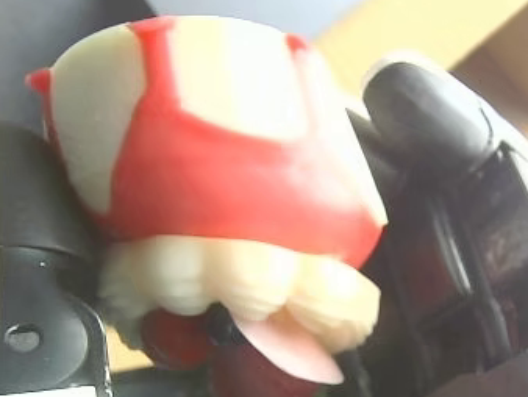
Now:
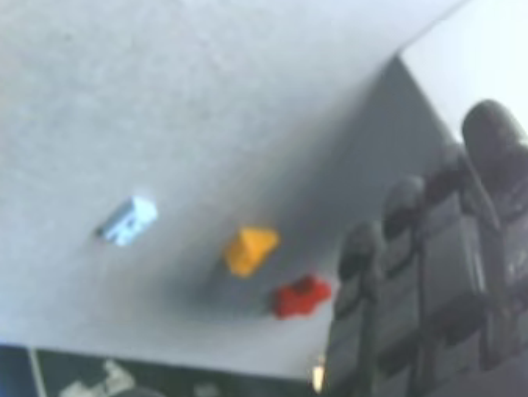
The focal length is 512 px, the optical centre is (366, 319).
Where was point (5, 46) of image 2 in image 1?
out of view
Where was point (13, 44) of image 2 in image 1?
out of view
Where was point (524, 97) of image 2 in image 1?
out of view
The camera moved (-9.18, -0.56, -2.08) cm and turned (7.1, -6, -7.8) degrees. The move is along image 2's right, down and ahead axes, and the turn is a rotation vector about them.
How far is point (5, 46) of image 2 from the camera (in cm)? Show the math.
Same point in image 1: out of view, so can't triangulate
Depth by eye: about 20.8 cm
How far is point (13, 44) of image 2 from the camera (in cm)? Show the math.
Same point in image 1: out of view, so can't triangulate
Depth by eye: about 20.9 cm
